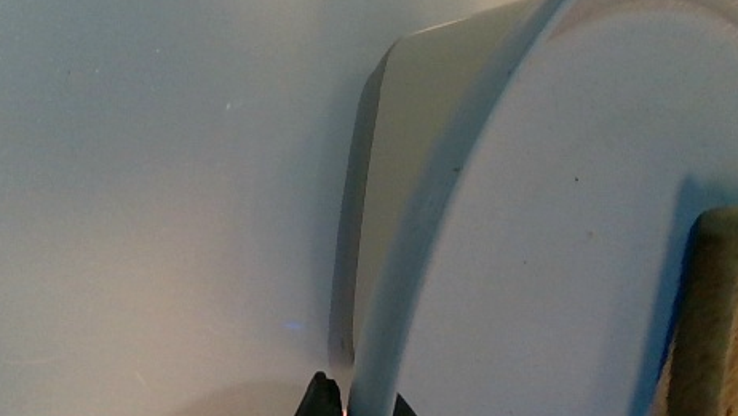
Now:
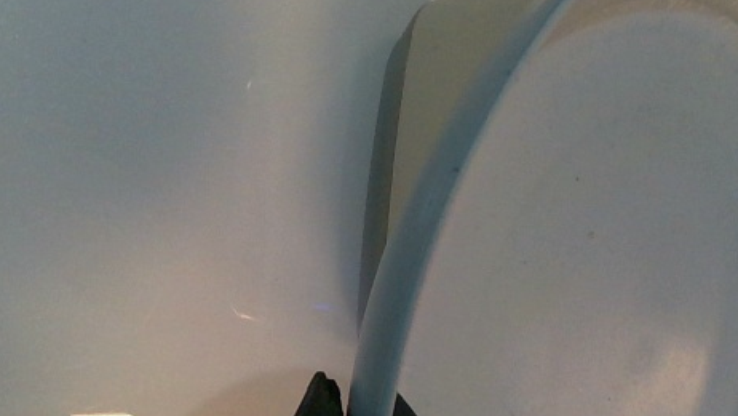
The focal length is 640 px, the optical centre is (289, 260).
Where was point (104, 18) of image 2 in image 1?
[89, 36]
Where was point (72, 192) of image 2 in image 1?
[52, 206]
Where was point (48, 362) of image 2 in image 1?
[23, 373]
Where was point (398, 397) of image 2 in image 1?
on the gripper
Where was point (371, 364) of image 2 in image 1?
on the gripper
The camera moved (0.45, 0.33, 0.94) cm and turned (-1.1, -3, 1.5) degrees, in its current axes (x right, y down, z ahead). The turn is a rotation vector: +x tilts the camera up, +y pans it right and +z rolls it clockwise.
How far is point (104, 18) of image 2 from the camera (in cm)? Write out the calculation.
Match in image 1: (89, 36)
Lens distortion: small
Corrected for the turn = (89, 36) rotated by (1.1, 3, -1.5) degrees = (118, 30)
Disparity in x = 118 - 104 = 14 px
Pixels from centre = 118 - 289 = -171 px
Depth = (focal length * move right - pixels from centre * move ahead) / disparity = (640 * 0.45 - (-171) * 0.94) / 14 = (288 - (-160.74)) / 14 = 448.74 / 14 = 32.1 cm
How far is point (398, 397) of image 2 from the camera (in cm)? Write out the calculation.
Match in image 1: it moves with the camera, so can't triangulate
Estimated depth ~ 8.8 cm
